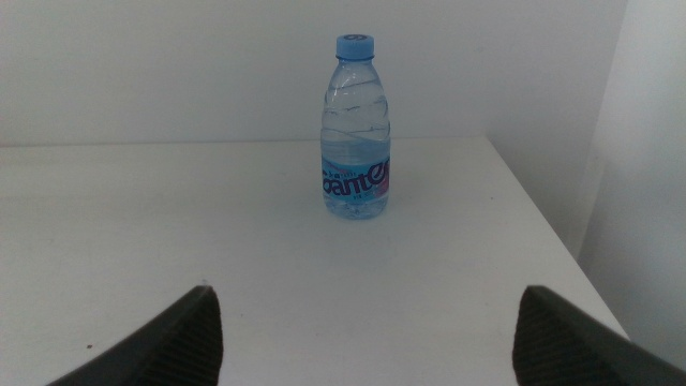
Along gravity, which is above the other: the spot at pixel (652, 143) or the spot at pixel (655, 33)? the spot at pixel (655, 33)
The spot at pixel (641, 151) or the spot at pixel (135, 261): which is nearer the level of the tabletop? the spot at pixel (135, 261)
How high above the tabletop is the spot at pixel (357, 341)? around 0.0 cm
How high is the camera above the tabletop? around 25.2 cm
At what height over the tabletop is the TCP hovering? around 16.6 cm
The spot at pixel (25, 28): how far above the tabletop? around 14.2 cm
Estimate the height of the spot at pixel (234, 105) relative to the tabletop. around 4.5 cm
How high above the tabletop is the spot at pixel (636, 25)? around 14.6 cm
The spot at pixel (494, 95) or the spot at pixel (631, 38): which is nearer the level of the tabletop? the spot at pixel (494, 95)
